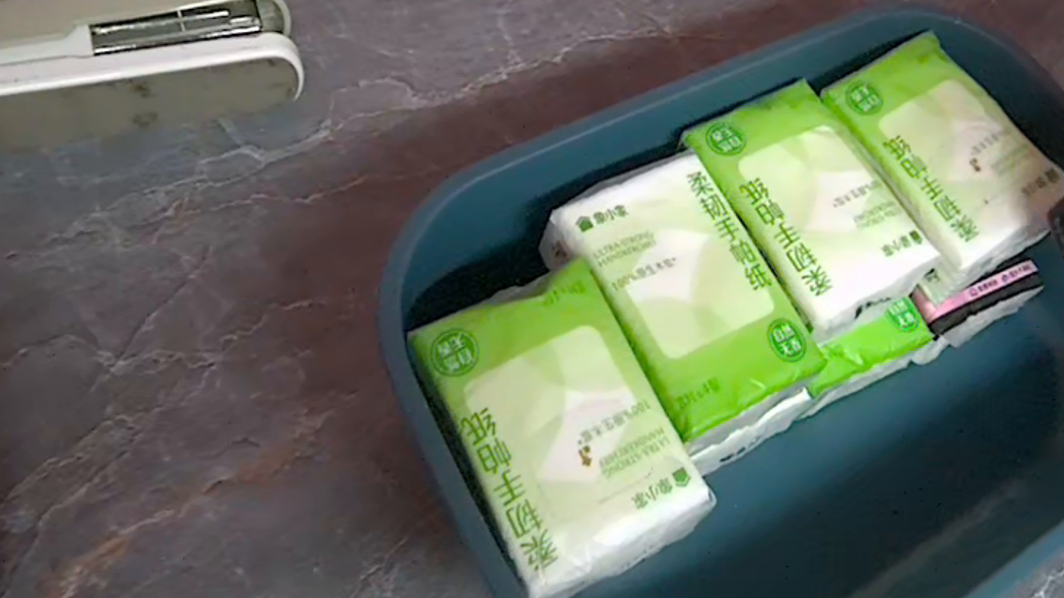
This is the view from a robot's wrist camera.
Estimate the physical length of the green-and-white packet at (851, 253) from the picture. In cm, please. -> 7.4 cm
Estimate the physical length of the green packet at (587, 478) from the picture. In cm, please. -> 7.3 cm
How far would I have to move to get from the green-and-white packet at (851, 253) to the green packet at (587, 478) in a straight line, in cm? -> 10.7 cm
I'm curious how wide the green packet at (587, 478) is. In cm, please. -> 5.1 cm
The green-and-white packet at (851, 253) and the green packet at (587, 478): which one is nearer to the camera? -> the green packet
